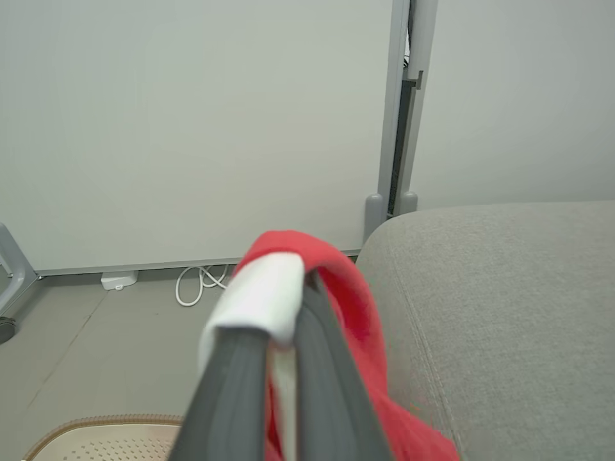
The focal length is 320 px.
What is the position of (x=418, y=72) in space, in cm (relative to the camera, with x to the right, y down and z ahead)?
(21.2, -30.3, 60.7)

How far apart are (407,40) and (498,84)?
205 mm

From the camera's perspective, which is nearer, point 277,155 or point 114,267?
point 277,155

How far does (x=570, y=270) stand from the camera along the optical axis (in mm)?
329

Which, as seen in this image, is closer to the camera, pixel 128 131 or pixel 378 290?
pixel 378 290

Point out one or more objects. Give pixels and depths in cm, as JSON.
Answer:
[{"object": "caster", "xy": [0, 330], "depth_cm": 69.4}]

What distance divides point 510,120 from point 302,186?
1.495 ft

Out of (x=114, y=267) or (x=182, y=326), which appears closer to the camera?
(x=182, y=326)

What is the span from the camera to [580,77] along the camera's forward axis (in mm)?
622

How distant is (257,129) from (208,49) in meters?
0.170

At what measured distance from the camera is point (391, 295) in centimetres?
37.0

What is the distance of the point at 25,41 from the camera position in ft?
1.692

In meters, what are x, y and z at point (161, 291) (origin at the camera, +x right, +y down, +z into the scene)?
(-0.406, 0.170, 0.842)

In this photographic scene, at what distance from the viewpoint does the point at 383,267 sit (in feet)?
1.352

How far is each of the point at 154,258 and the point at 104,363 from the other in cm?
27.4

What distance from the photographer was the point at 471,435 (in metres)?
0.228

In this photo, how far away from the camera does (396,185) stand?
0.761 metres

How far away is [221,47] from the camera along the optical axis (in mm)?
554
